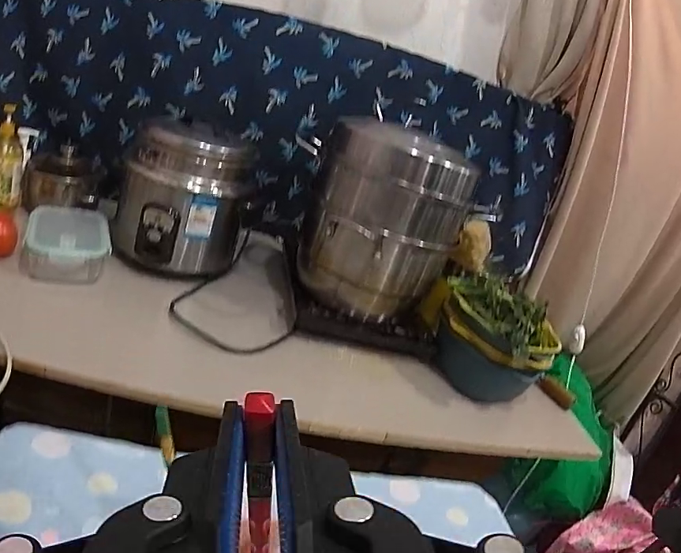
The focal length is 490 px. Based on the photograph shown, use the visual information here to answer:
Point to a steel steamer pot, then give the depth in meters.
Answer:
[387,217], 0.772 meters

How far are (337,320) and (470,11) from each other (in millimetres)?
891

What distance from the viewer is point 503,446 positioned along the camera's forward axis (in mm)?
739

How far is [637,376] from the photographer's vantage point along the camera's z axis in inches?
48.40

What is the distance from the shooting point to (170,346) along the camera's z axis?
0.671 metres

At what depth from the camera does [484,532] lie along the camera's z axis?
0.580m

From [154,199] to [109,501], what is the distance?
19.88 inches

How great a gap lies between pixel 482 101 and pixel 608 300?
63.8 centimetres

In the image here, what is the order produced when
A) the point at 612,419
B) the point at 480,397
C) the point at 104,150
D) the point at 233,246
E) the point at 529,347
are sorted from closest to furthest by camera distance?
the point at 529,347 → the point at 480,397 → the point at 233,246 → the point at 104,150 → the point at 612,419

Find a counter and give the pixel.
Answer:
[140, 343]

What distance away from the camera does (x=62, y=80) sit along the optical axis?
0.908m

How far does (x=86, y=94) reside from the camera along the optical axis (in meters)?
0.938

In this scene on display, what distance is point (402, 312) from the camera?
34.85 inches

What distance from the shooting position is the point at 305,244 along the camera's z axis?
87.9 cm

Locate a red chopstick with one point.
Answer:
[258, 534]

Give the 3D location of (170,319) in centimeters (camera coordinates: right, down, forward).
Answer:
(-26.7, 6.9, 73.1)

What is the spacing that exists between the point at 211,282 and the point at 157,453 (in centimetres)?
41.9

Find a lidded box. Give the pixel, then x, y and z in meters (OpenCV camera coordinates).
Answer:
(65, 241), at (-0.445, -0.061, 0.699)

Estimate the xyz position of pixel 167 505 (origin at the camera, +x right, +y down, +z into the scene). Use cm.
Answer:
(-2.8, 4.0, 7.3)

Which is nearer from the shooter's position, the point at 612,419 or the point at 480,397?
the point at 480,397

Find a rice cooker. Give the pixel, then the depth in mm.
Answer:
[178,207], 776 mm

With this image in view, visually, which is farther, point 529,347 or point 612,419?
point 612,419
